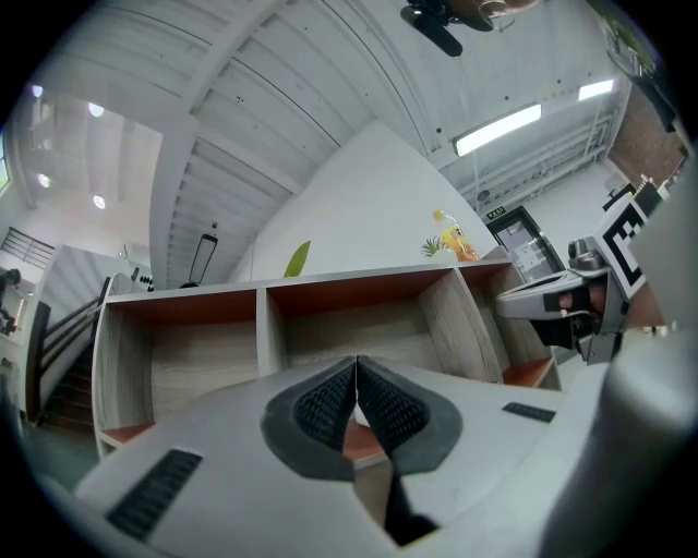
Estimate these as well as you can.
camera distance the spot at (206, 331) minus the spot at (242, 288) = 5.9 cm
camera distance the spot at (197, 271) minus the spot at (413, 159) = 98.4 cm
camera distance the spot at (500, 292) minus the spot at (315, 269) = -66.0 cm
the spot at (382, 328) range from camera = 32.6 cm
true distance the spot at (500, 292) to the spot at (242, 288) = 58.4 cm
